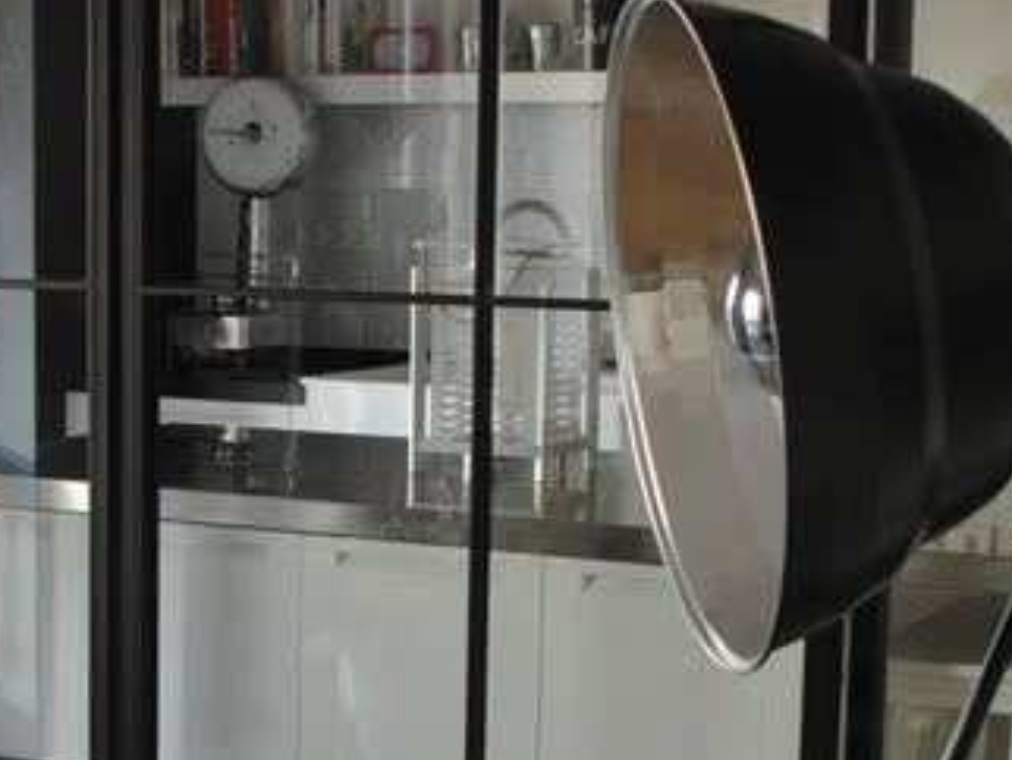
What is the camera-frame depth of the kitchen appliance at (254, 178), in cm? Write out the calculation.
Edge pixels: (266, 76), (234, 373)
Real span across the line of sight ≈ 34.4 cm
Span in the image = sqrt((266 - 234)^2 + (373 - 76)^2) = 299 px
Focal length ≈ 2690 px
Distance from the camera = focal length * real span / span in the image = 2690 * 34.4 / 299 = 309.5 cm
